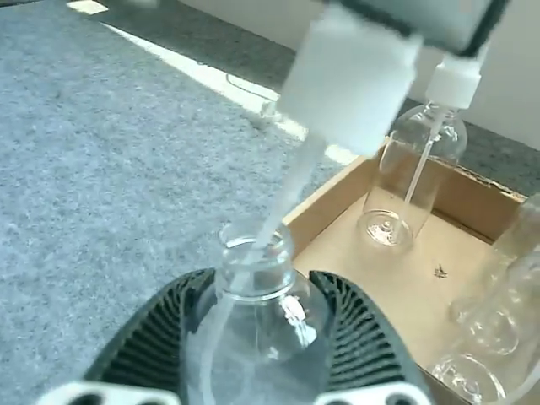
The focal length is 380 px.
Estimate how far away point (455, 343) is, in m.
0.21
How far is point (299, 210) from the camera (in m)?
0.22
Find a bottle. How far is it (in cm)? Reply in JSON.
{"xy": [257, 349], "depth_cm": 9.8}
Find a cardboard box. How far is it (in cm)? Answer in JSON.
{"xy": [473, 210], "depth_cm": 27.5}
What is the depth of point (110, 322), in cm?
20.3
